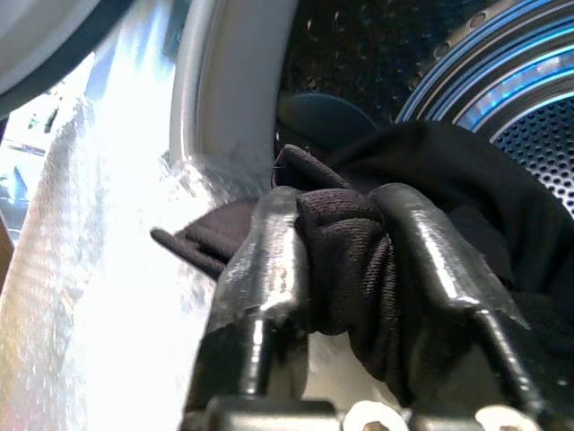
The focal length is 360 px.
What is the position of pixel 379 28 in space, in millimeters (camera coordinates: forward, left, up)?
(496, -129, 251)

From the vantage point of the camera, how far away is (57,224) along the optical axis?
0.205 m

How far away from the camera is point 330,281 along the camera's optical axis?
77mm

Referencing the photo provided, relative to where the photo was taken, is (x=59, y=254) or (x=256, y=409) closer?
(x=256, y=409)

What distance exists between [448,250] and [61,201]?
0.209 meters

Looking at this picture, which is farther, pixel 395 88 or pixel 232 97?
pixel 395 88

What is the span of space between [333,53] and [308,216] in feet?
1.448

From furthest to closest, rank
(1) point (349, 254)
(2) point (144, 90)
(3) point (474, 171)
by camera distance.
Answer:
(2) point (144, 90) > (3) point (474, 171) > (1) point (349, 254)

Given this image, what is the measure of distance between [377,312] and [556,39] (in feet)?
2.155

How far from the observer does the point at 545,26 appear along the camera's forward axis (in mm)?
530

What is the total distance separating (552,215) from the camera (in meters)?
0.134

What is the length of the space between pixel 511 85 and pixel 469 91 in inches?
2.53

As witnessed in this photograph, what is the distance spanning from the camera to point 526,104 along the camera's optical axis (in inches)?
23.16

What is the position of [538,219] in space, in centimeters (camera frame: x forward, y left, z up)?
(13.5, -9.5, -0.3)

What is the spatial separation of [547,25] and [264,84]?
523 millimetres

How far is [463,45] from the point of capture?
0.569 metres

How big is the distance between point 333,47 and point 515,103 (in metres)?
0.347

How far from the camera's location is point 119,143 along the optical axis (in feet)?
0.621

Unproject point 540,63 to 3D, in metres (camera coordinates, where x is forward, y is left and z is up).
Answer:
(0.561, -0.395, 0.229)

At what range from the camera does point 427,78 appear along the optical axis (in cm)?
59.5

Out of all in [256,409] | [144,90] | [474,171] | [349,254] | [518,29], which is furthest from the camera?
[518,29]

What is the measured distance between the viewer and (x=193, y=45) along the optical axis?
196mm

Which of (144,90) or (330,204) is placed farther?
(144,90)
